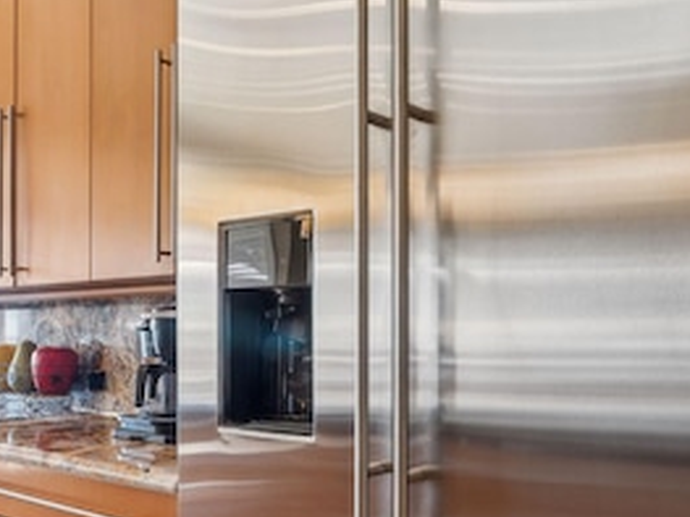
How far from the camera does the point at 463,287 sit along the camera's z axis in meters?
1.20

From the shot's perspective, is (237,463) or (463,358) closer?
(463,358)

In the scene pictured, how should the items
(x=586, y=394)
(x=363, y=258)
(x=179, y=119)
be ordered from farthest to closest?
(x=179, y=119) → (x=363, y=258) → (x=586, y=394)

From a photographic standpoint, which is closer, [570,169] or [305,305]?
[570,169]

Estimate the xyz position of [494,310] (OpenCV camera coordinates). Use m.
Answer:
(0.19, 0.07, 1.17)

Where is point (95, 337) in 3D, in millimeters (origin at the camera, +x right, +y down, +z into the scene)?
(-847, 276, 3232)

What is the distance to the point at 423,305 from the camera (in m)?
1.24

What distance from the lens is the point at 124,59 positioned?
2.48m

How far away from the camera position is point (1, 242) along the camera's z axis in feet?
9.56

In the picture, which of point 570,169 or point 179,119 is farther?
point 179,119

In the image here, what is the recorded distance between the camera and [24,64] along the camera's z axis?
2.87 m

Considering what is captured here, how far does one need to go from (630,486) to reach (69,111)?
206cm

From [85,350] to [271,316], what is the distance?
1.81 metres

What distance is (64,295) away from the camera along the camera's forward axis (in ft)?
9.88

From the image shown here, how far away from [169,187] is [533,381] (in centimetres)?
138

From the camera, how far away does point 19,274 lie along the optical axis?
2.84 m

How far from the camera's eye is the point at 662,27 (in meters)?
1.05

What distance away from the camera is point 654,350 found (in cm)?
102

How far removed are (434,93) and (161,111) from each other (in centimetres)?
119

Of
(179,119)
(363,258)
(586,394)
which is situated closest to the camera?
(586,394)

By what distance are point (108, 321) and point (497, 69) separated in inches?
89.6

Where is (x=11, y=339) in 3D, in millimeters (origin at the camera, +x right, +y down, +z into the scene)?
(-1277, 321, 3653)

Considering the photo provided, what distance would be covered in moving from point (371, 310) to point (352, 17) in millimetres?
429
